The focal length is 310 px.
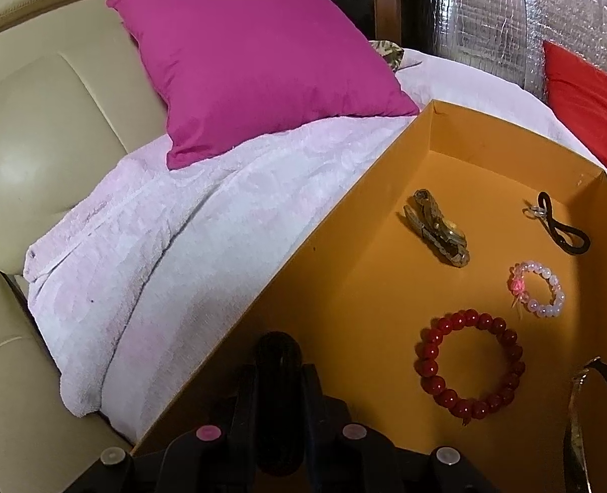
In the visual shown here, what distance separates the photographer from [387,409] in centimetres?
12.5

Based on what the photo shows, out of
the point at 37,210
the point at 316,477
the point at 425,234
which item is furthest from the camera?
the point at 37,210

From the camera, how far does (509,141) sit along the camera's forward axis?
248 millimetres

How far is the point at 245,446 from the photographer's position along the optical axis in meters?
0.067

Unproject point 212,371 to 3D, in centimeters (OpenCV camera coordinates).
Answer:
(-3.2, 4.3, 9.8)

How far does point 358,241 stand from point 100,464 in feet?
0.550

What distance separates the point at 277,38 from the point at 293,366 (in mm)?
393

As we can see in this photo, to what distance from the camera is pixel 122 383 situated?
0.166 m

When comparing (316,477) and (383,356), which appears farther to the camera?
(383,356)

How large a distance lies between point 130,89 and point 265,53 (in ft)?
0.611

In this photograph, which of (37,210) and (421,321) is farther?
(37,210)

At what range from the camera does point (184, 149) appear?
1.078 ft

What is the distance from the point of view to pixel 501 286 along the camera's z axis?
17.0cm

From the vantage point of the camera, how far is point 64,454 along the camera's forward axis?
12.2 cm

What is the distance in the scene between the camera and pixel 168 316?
18.7 cm

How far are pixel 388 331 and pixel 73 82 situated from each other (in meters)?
0.466

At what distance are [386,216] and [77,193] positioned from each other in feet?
1.130

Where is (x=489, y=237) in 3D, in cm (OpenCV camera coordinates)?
(14.0, -1.2, 20.3)

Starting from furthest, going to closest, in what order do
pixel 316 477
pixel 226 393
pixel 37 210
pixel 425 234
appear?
pixel 37 210 > pixel 425 234 > pixel 226 393 > pixel 316 477

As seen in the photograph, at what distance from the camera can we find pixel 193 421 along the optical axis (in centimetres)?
9.2

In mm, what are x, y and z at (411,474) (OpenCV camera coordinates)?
(30, 57, 60)

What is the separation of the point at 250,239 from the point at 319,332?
95mm

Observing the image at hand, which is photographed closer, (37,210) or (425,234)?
(425,234)
